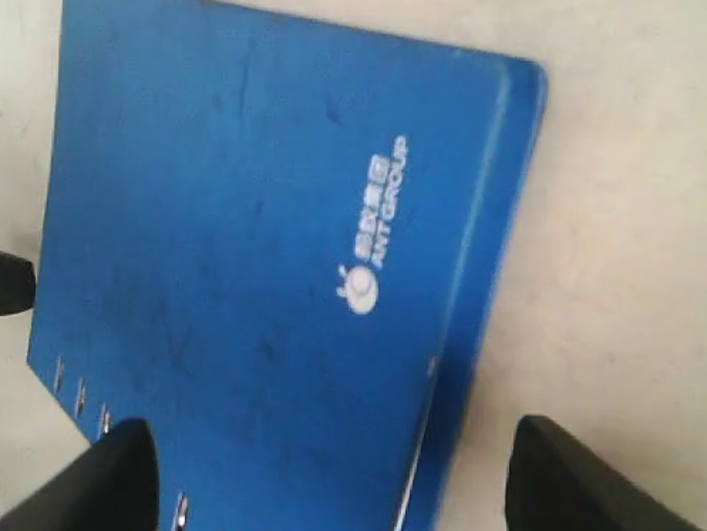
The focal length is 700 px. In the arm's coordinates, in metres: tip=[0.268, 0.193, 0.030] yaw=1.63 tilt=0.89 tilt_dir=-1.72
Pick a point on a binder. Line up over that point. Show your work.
Binder: at (283, 192)
Spot straight below the gripper: (438, 427)
Offset right in the picture ≈ -0.048 m
Offset up in the picture ≈ 0.043 m
Picture right, in the arm's axes = (cos(yaw), sin(yaw)) = (cos(1.63), sin(1.63)) = (-0.059, 0.998)
Picture up, in the arm's axes = (-sin(yaw), cos(yaw)) = (-0.998, -0.059)
Move = offset right × picture right + offset up × picture up = -0.048 × (-0.059, 0.998) + 0.043 × (-0.998, -0.059) = (-0.040, -0.050) m
New position = tip + move = (0.268, 0.193) + (-0.040, -0.050) = (0.228, 0.143) m
Length of the move = √((-0.040)² + (-0.050)²) = 0.064 m
Already lined up (within 0.02 m)? 0.064 ≥ 0.02, so no
